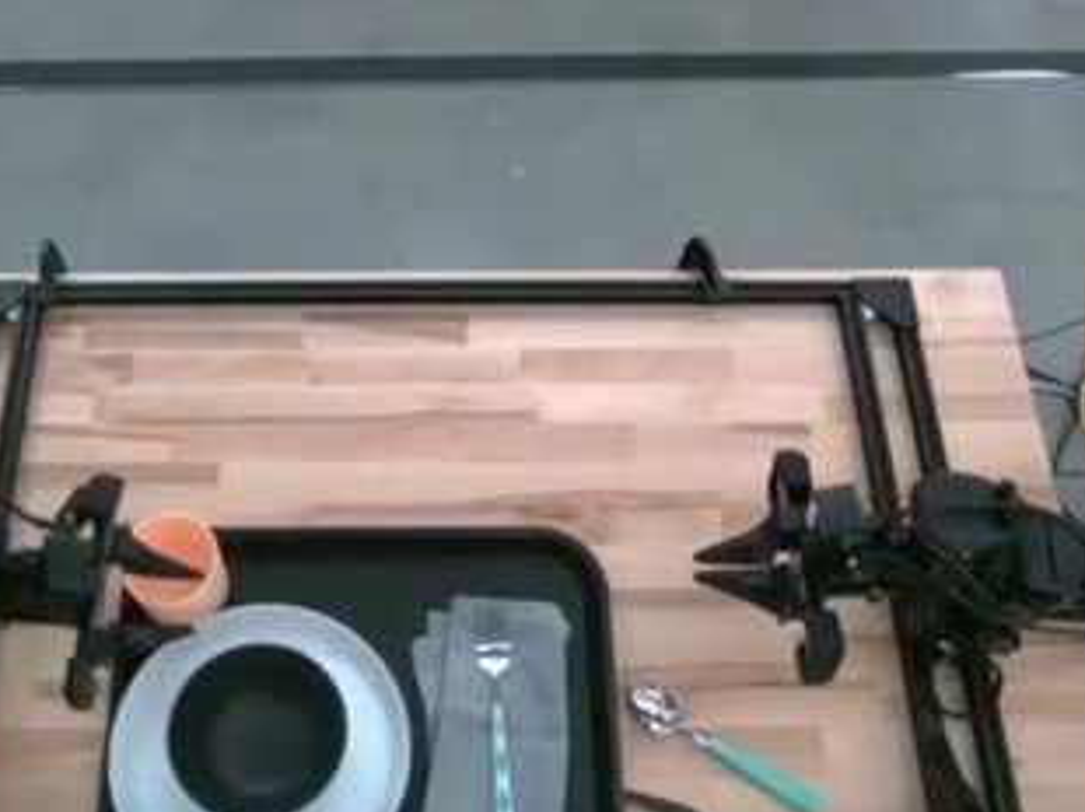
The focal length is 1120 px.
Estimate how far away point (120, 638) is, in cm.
87.7
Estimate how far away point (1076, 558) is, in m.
0.844
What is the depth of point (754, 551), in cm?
90.8
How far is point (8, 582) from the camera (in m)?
0.869
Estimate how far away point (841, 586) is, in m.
0.870
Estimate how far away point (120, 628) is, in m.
0.879
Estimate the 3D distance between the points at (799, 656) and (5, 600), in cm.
62.3
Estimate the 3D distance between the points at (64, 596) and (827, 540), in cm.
56.8
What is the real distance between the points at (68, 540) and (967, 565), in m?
0.668
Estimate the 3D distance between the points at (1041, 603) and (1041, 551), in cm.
4.0
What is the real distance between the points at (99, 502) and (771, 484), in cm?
56.7
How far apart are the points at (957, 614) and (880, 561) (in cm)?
15.2
